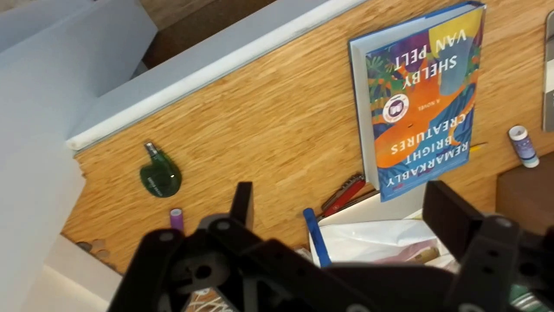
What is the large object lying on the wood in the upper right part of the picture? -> It is a hardcover book with a colourful cover.
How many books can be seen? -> Just one.
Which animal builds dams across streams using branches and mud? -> Beavers build dams from branches and mud.
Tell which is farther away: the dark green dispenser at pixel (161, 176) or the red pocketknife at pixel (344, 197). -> The red pocketknife is the farther one.
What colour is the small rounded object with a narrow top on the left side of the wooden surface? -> It is dark green.
